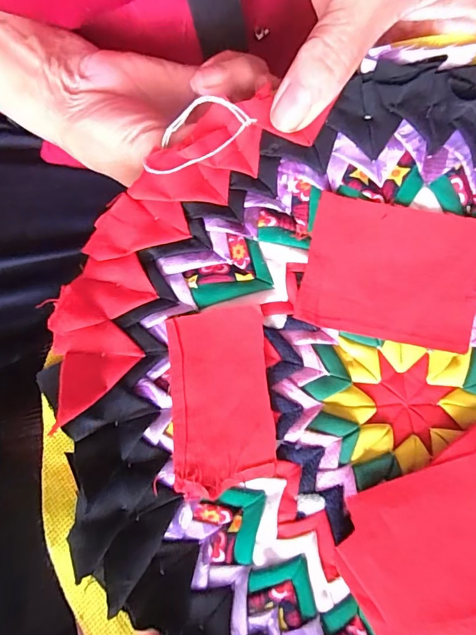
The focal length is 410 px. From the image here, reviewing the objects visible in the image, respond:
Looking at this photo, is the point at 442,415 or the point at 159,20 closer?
the point at 442,415

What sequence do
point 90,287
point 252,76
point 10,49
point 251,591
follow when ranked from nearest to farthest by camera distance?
point 251,591 < point 90,287 < point 252,76 < point 10,49

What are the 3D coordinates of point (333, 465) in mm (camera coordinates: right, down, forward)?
(37, 58, 161)

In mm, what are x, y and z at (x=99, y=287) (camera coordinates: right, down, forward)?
(-60, -13, 180)

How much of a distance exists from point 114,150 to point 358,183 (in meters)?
0.120

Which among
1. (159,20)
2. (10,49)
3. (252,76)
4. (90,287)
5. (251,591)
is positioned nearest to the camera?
(251,591)

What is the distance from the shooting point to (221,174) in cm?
18.6

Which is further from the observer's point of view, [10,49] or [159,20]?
[159,20]

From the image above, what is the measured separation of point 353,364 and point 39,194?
0.283 meters

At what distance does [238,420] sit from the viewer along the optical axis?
6.48 inches

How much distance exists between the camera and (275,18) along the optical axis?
0.282 meters

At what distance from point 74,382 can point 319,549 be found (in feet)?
0.372

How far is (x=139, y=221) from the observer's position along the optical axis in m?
0.187

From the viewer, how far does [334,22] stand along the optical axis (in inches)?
6.09

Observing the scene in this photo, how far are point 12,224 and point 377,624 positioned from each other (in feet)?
1.101

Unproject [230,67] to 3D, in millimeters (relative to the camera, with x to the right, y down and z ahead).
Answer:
(-4, -119, 198)

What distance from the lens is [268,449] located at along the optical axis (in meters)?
0.161

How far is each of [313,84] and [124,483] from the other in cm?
17.3

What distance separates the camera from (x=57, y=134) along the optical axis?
223 mm

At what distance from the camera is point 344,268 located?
0.173m

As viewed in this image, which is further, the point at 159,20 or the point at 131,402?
the point at 159,20

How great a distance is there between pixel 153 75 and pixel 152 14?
54 mm

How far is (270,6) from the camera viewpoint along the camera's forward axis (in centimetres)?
27.8
